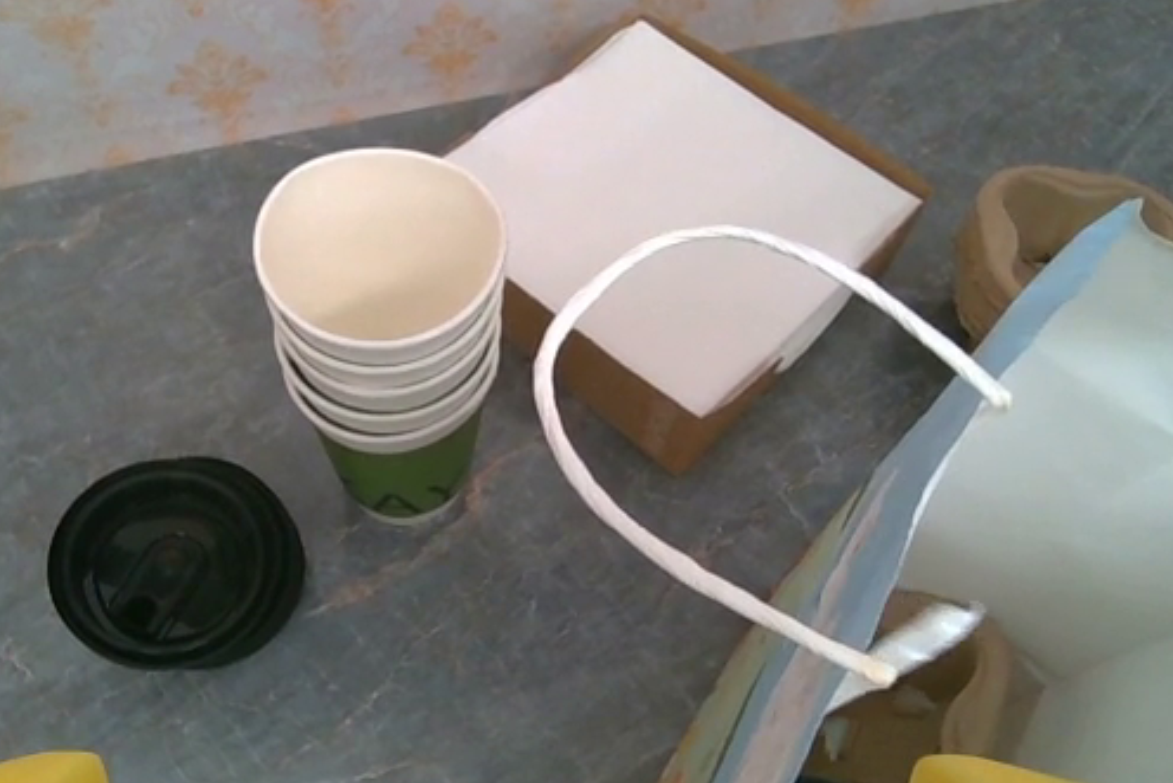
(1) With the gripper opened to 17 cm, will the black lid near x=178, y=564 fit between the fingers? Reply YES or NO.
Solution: YES
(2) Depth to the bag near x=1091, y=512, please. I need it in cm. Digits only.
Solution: 28.5
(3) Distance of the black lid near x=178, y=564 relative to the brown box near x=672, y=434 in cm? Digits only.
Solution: 23.4
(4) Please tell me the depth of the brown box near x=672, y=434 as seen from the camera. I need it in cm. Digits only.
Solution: 45.0
